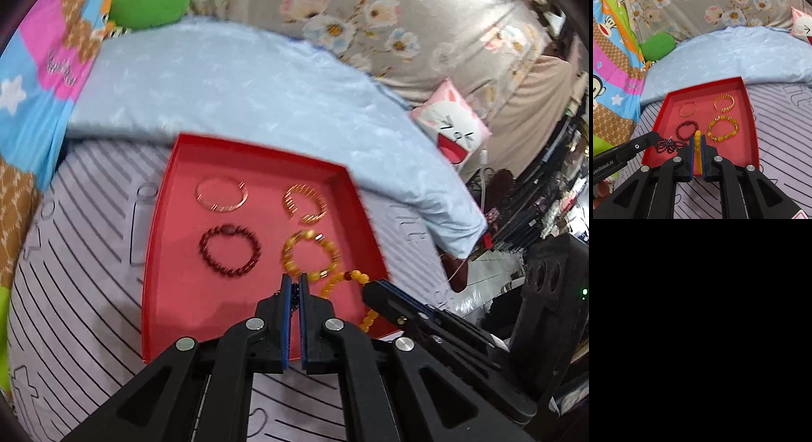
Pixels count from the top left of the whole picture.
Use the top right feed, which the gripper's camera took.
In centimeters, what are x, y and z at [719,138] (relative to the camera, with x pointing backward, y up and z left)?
(-21.9, -6.2, -3.8)

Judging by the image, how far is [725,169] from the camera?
66 millimetres

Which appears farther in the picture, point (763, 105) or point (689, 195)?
point (763, 105)

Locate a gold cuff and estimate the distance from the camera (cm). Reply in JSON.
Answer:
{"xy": [724, 103], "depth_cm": 28.7}

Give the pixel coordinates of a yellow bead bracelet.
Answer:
[697, 148]

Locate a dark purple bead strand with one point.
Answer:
[668,145]

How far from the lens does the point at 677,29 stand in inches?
30.39

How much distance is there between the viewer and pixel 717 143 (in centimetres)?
21.9

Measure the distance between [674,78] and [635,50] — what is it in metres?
0.59

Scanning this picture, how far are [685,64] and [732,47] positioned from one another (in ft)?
0.83

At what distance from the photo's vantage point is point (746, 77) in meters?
0.28

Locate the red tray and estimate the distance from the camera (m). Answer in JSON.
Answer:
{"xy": [753, 128], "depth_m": 0.174}

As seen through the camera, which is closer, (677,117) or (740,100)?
(740,100)

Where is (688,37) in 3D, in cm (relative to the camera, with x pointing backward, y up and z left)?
(-85.4, 72.0, 13.2)

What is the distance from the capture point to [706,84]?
11.70 inches

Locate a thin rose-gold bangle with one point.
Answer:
(688, 109)

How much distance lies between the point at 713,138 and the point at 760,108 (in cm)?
13.8

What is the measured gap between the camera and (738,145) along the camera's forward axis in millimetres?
197

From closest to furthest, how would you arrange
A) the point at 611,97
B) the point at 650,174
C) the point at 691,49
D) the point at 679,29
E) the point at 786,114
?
the point at 650,174
the point at 786,114
the point at 611,97
the point at 691,49
the point at 679,29

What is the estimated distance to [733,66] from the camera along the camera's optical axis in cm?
33.3

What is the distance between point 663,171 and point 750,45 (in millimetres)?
594

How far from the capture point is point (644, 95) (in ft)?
1.41
